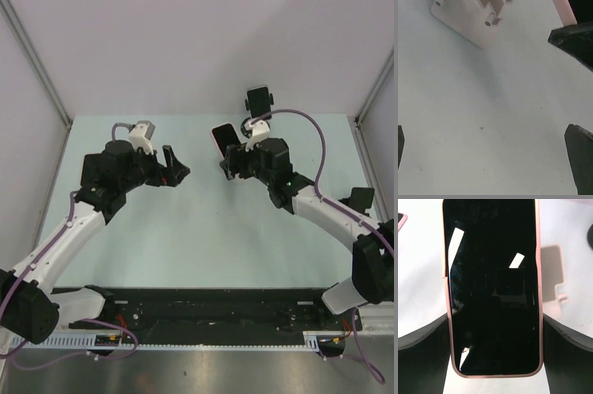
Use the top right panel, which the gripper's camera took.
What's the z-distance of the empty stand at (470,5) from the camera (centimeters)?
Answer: approx. 46.9 cm
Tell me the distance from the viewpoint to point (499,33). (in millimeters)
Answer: approx. 481 mm
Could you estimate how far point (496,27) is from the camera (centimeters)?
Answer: approx. 48.1 cm
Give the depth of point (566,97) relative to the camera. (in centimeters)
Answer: approx. 50.9 cm
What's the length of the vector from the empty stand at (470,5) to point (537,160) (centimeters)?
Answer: approx. 27.9 cm
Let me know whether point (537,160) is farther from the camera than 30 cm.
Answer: yep
